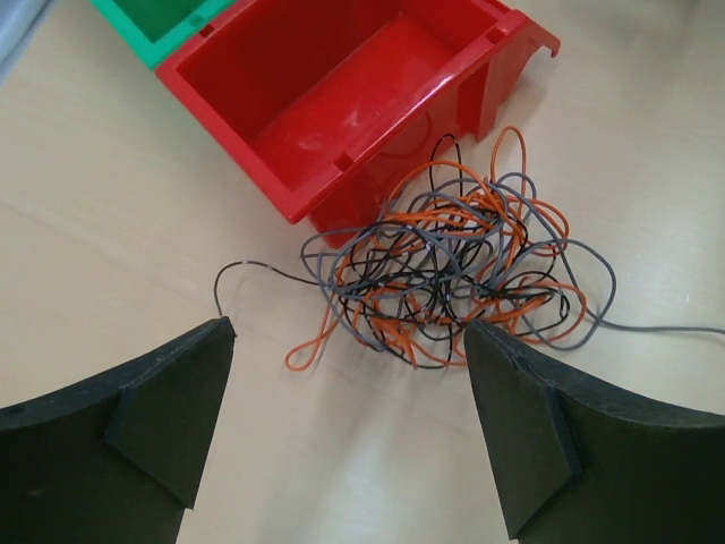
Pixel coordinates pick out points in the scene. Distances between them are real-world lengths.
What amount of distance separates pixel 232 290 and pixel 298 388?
0.241ft

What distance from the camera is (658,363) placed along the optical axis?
22.4 cm

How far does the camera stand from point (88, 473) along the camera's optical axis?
0.239ft

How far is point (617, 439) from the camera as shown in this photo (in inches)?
2.42

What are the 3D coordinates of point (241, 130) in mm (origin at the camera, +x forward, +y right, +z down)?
(280, -79, -94)

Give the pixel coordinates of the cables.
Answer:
(453,266)

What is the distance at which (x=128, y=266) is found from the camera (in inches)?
11.41

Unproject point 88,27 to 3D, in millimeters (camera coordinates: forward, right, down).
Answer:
(353, -223, -201)

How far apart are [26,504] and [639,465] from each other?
0.08 metres

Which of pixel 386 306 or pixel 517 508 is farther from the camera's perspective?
pixel 386 306

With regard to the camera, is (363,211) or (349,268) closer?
(363,211)

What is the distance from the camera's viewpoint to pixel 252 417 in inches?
9.90

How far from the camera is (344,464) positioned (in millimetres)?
236

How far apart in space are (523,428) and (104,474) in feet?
0.28

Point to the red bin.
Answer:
[340, 96]

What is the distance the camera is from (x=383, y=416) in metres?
0.24

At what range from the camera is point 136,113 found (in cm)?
32.2

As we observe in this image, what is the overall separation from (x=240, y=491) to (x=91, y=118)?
0.939ft
